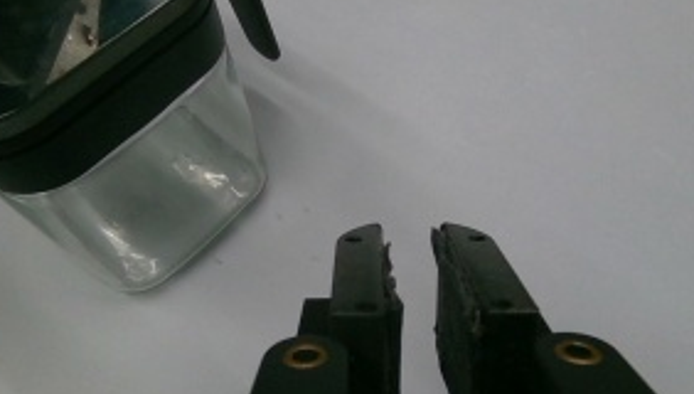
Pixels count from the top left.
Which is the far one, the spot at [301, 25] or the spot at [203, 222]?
the spot at [301, 25]
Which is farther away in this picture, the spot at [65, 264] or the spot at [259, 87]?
the spot at [259, 87]
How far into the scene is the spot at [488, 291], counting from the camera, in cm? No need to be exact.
roughly 8 centimetres
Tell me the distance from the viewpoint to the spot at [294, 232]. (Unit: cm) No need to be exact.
roughly 19 centimetres
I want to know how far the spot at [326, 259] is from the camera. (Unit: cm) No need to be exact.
roughly 19 centimetres
